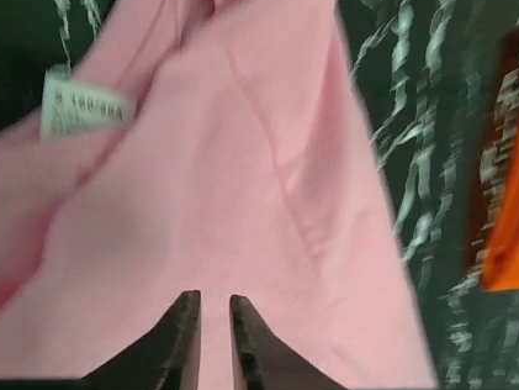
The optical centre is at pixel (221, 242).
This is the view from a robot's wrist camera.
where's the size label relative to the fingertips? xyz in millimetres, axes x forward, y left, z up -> (2, 44, 62)
